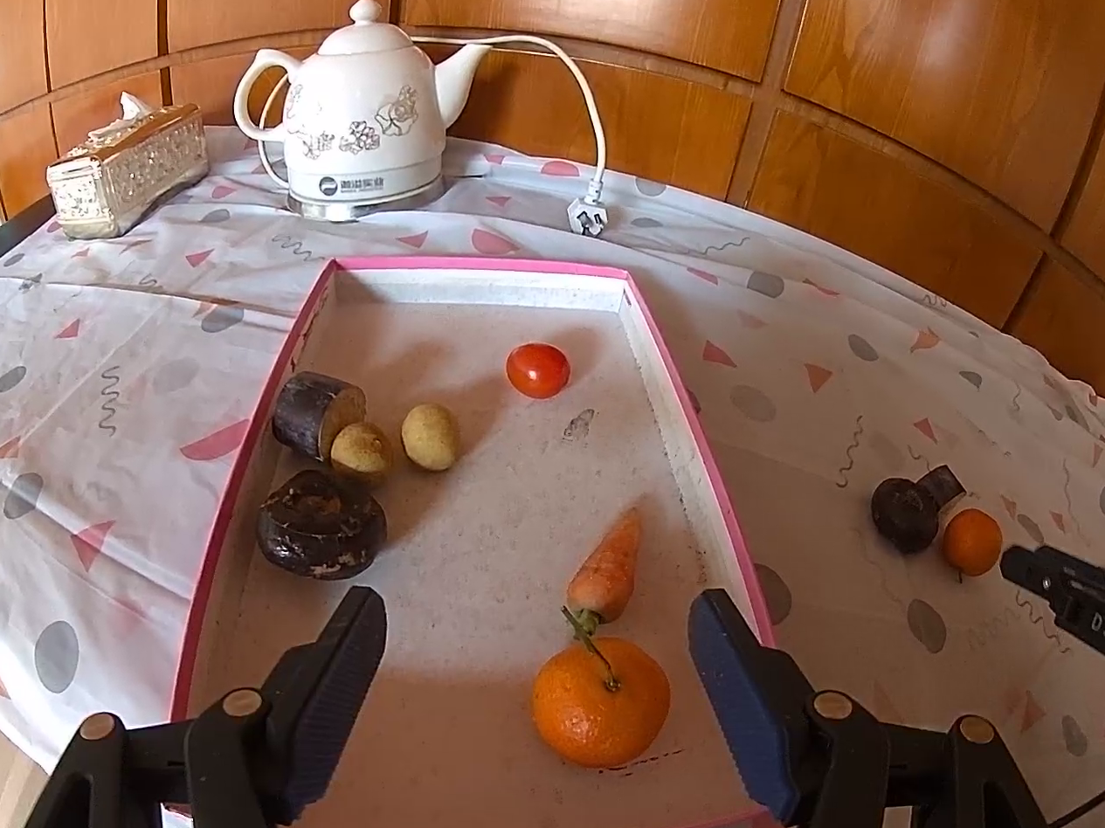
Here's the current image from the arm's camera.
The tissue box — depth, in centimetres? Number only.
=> 38.7
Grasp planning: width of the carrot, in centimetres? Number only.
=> 2.0
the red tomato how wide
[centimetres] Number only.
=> 3.1
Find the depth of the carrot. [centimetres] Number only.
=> 17.9
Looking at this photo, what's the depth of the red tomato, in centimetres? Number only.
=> 25.6
